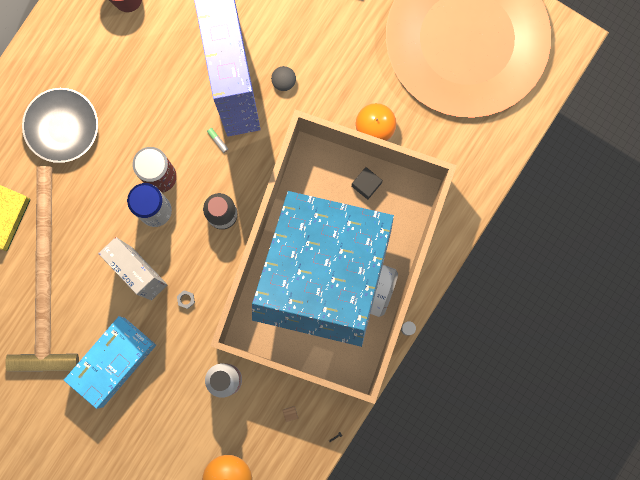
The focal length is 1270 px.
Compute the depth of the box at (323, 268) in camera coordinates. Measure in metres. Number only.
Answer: 1.88
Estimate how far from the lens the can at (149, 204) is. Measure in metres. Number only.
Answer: 1.90
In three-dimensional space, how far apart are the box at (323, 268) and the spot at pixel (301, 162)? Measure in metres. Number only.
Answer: 0.23
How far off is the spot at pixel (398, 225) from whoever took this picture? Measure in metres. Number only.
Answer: 2.03
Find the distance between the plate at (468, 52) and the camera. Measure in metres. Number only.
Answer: 2.05
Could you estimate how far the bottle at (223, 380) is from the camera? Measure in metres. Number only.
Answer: 1.87
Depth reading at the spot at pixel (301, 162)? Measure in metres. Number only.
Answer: 2.04
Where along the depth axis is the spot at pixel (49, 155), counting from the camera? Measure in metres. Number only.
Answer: 2.02
